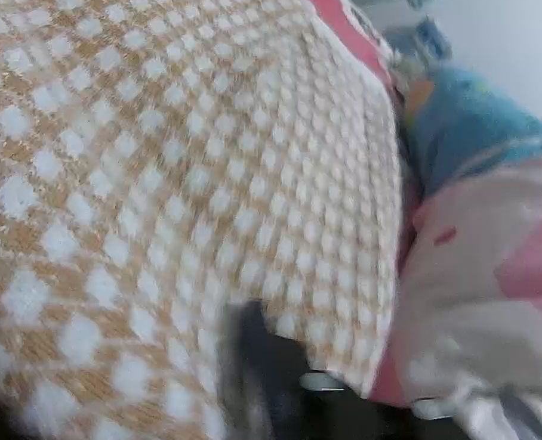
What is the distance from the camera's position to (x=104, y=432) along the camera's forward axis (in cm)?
5.6

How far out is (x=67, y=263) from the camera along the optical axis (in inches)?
2.59

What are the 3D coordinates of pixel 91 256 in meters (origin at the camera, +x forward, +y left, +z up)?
(0.073, 0.039, -0.008)

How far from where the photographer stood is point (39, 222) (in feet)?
0.20

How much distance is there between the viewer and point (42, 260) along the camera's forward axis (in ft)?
0.20

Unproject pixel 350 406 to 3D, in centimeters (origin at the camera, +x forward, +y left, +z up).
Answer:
(7.4, -2.0, -4.2)

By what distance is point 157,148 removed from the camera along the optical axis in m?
0.11

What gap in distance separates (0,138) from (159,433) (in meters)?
0.07

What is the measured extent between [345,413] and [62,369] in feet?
0.20

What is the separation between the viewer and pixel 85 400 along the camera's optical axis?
0.06 meters

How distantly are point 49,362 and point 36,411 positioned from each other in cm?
1.0

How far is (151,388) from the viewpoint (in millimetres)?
70

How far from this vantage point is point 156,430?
2.57 inches

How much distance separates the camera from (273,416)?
3.00 inches

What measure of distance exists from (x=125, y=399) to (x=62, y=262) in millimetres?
31

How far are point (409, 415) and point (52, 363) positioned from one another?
0.08 meters

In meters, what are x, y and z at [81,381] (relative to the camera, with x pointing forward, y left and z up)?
(0.057, 0.034, -0.031)

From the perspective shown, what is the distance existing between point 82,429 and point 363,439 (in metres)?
0.06
